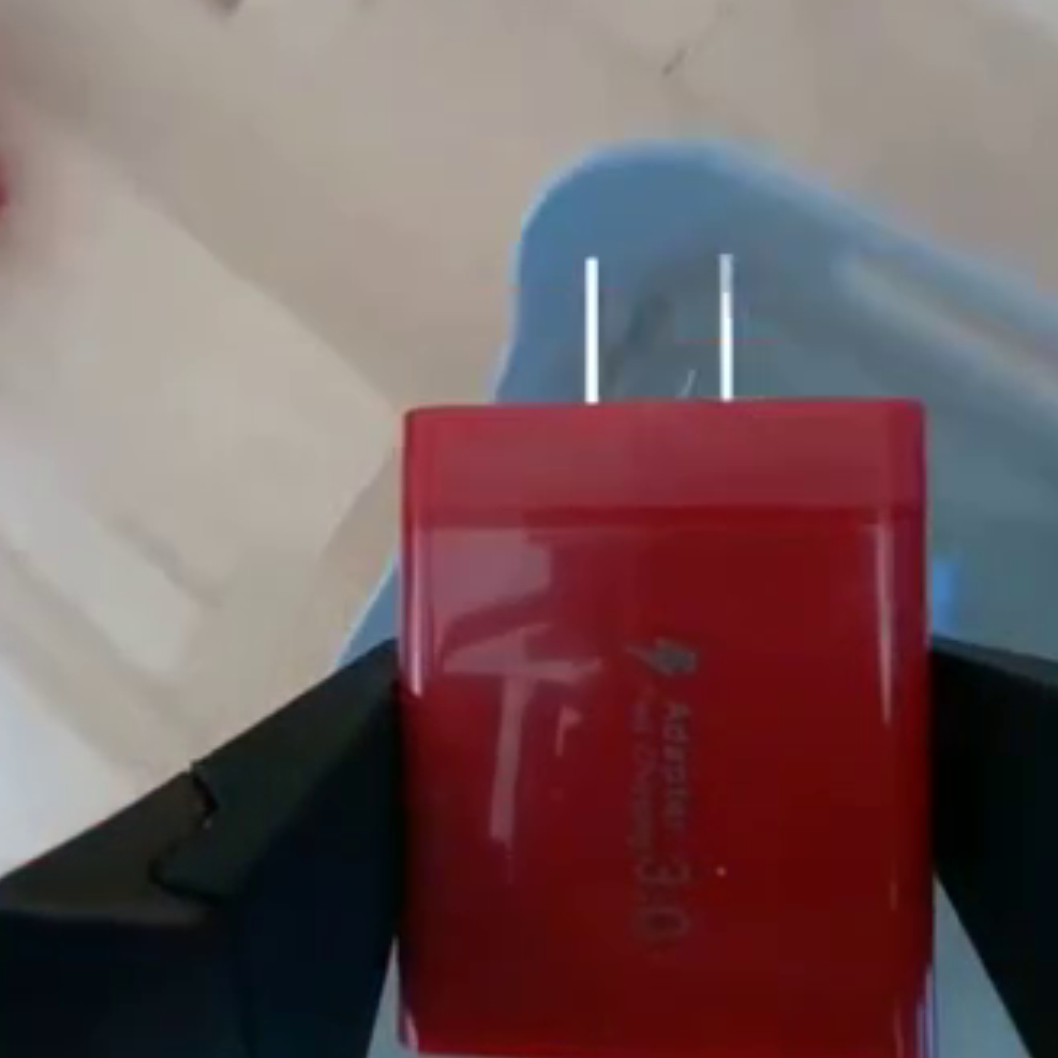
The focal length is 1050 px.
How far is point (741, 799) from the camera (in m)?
0.086
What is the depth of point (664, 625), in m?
0.088
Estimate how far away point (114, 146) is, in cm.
25.8
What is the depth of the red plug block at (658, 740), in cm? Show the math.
Actual span ~ 4.5 cm
Opposite edges: (404, 739), (932, 742)
Span in the image = sqrt((932 - 404)**2 + (742 - 739)**2) = 528 px
Depth = focal length * actual span / span in the image = 1050 * 4.5 / 528 = 8.9 cm
